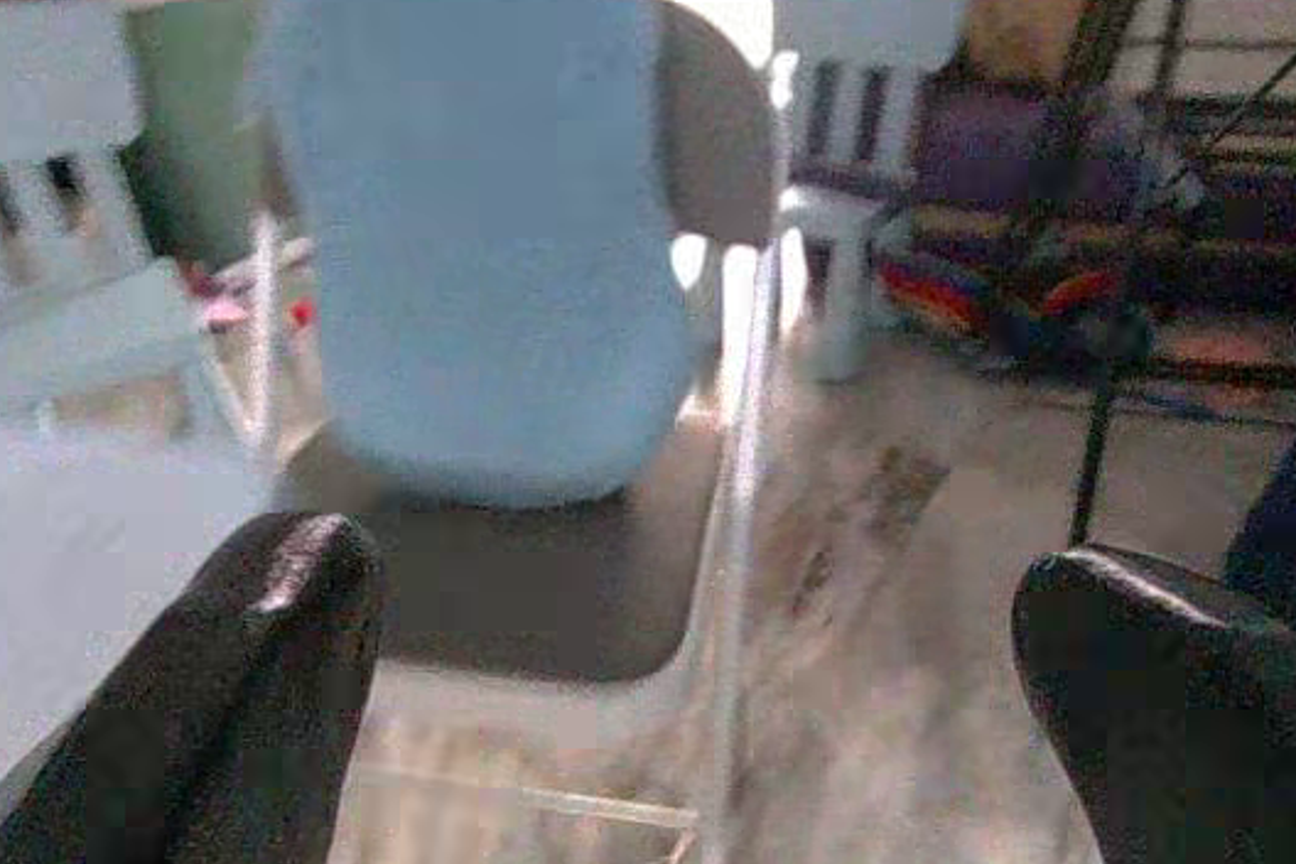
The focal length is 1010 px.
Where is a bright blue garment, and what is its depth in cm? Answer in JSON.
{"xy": [457, 72], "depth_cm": 67.6}
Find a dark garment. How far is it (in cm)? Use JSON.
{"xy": [212, 757], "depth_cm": 6.5}
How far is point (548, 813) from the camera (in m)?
1.022
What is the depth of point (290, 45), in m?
0.688
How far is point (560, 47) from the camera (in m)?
0.669
